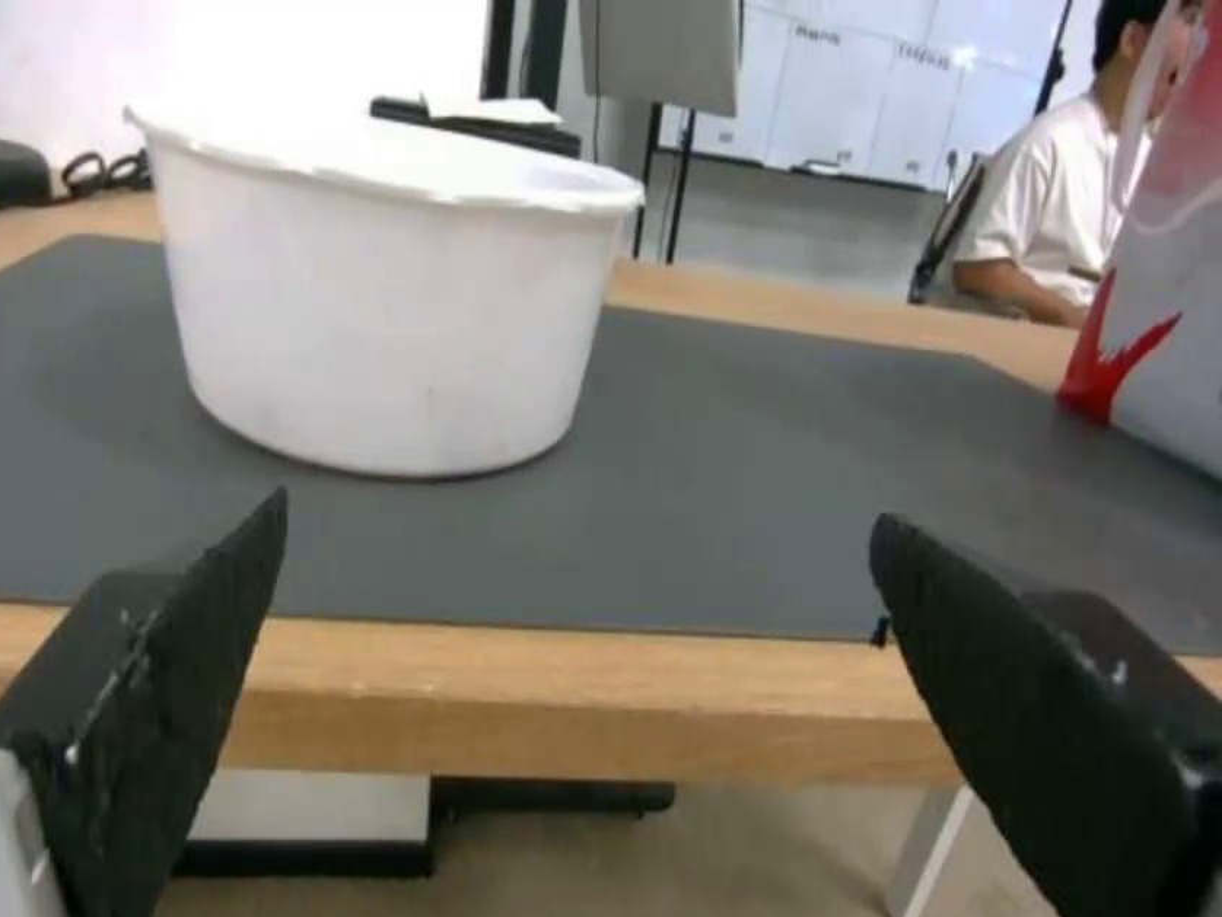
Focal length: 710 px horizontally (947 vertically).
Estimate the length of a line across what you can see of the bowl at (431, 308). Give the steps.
Actual span ≈ 18.5 cm
Edge pixels: (165, 253), (592, 342)
Apparent span = √((592 − 165)² + (342 − 253)²) = 436 px
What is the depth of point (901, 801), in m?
1.45
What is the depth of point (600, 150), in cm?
274.5
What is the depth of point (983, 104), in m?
2.78
